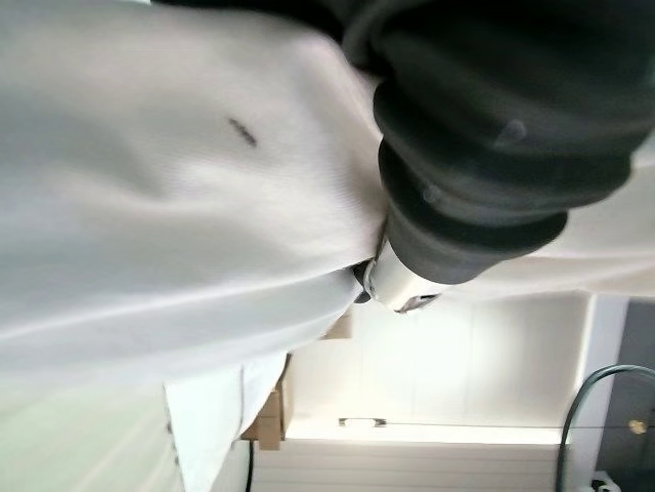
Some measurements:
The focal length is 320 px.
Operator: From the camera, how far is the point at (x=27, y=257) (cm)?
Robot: 10.4 centimetres.
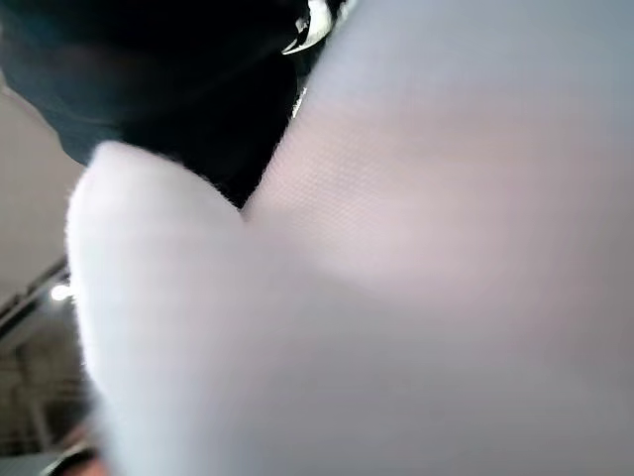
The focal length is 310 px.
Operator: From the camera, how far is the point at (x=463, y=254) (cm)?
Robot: 6.8 centimetres.
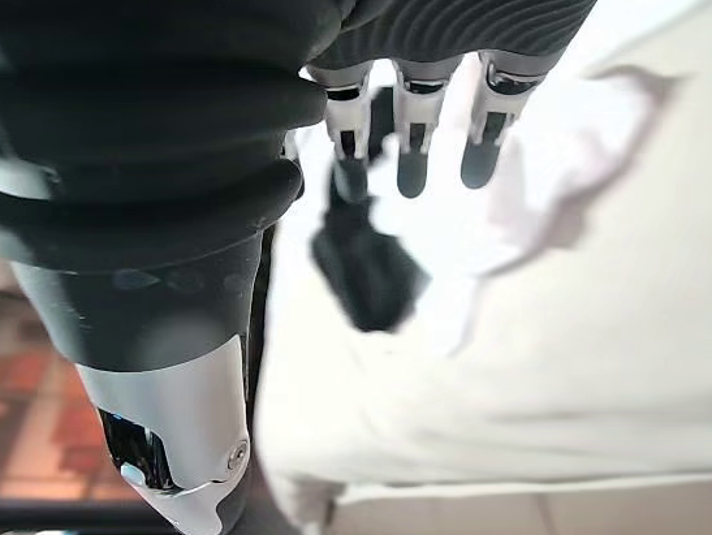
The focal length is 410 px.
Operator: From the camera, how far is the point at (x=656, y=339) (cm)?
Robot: 27.3 centimetres.
